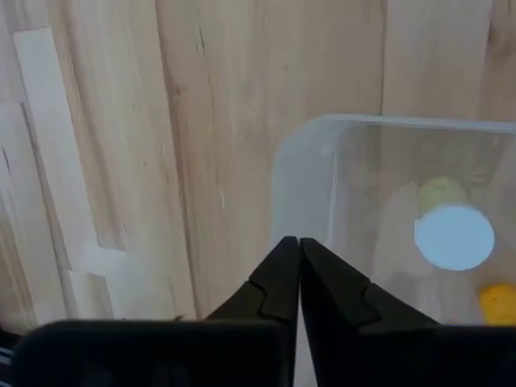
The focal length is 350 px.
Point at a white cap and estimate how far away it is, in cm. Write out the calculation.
Pixel: (454, 237)
Opposite edges: (454, 204), (454, 269)
Span in the image = 269 - 204 = 65 px
Real span ≈ 2.7 cm
Distance from the camera = focal length * real span / span in the image = 350 * 2.7 / 65 = 14.5 cm
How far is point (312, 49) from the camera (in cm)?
19.5
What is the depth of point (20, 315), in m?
0.377
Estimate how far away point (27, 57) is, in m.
0.268
